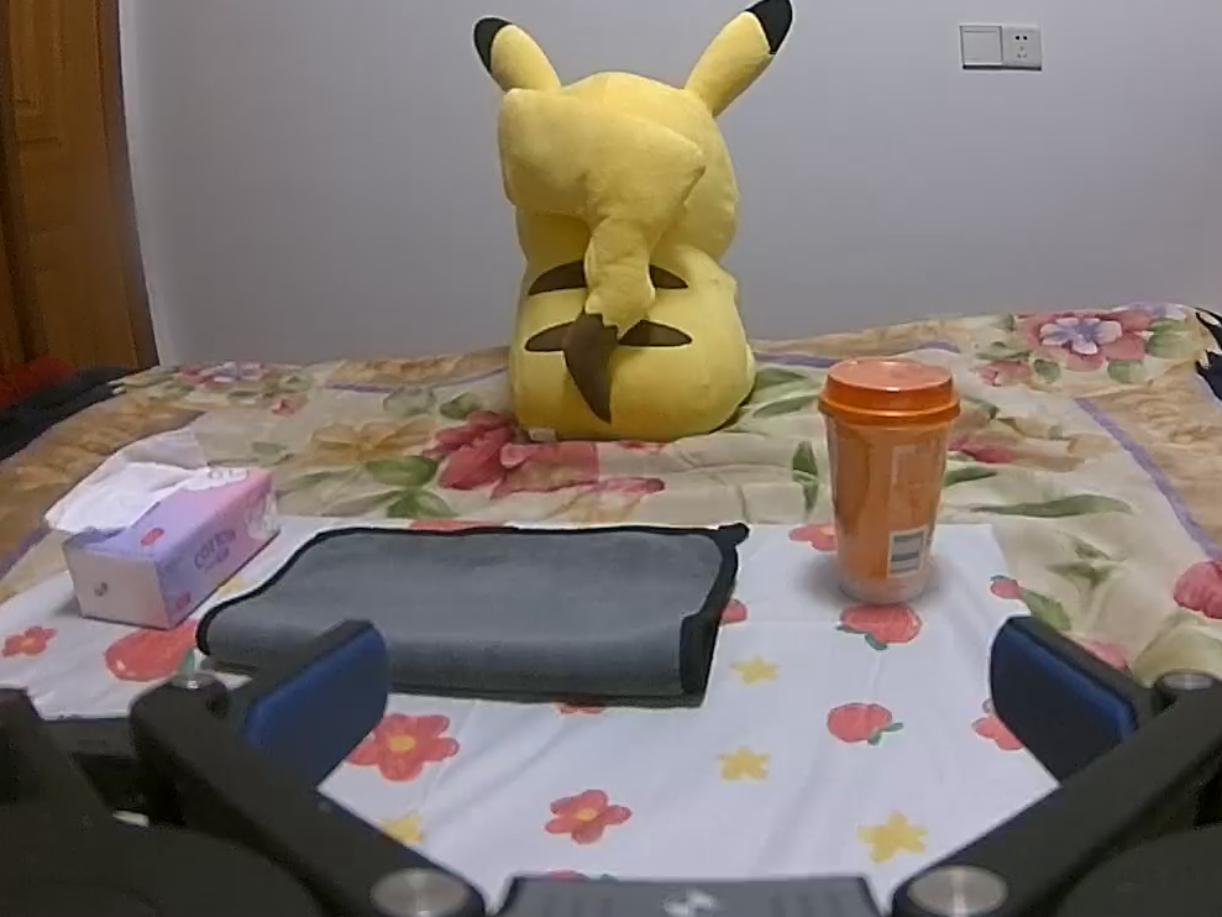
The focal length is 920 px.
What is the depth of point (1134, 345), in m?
1.008
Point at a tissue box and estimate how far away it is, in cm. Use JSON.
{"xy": [150, 574], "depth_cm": 50.0}
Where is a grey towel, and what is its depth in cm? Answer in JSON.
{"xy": [487, 613], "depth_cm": 51.3}
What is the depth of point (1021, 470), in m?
0.747
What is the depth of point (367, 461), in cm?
85.8
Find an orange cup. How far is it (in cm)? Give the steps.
Location: (891, 412)
Opposite edges: (832, 481), (943, 481)
Size in the image = 943 - 832 = 111 px
Real size ~ 6.5 cm
Depth = focal length * real size / size in the image = 920 * 6.5 / 111 = 53.9 cm
